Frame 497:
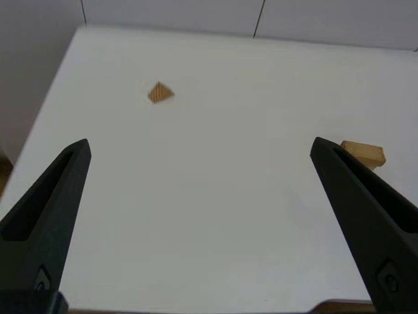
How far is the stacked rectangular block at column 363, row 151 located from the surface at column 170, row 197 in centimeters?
30.5 cm.

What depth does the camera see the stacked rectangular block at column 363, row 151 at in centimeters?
47.3 cm.

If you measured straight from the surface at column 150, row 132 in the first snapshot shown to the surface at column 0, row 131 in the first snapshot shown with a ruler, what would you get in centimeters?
81.1 cm.

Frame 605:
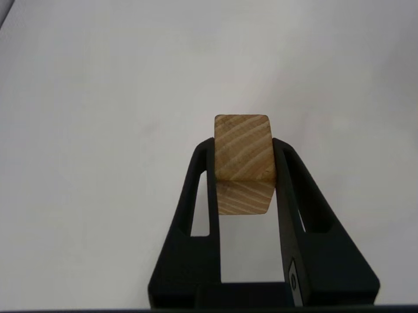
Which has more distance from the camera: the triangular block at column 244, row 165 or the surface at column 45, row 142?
The surface at column 45, row 142.

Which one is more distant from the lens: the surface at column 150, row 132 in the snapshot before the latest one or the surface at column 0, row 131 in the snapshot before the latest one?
The surface at column 0, row 131 in the snapshot before the latest one.

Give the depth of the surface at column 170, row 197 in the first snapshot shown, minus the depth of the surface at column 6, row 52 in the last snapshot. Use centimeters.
17.9 cm.

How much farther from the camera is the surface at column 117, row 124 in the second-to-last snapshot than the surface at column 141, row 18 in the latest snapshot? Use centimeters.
25.4 cm.

